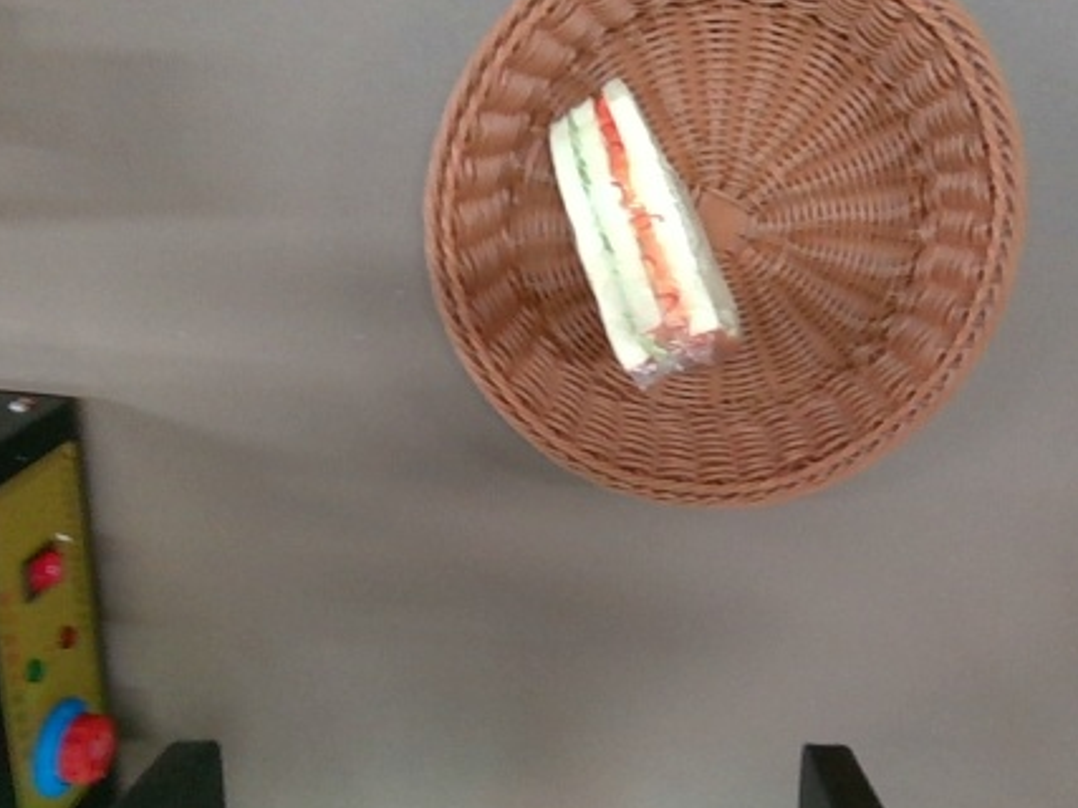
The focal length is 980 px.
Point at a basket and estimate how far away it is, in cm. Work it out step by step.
Location: (867, 152)
Edges: (425, 205), (1023, 205)
Span in pixels = 1023 - 425 = 598 px
Actual span: about 29.1 cm
Depth = focal length * actual span / span in pixels = 980 * 29.1 / 598 = 47.7 cm
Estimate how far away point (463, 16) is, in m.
0.503
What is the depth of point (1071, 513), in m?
0.589
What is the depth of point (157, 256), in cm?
55.2
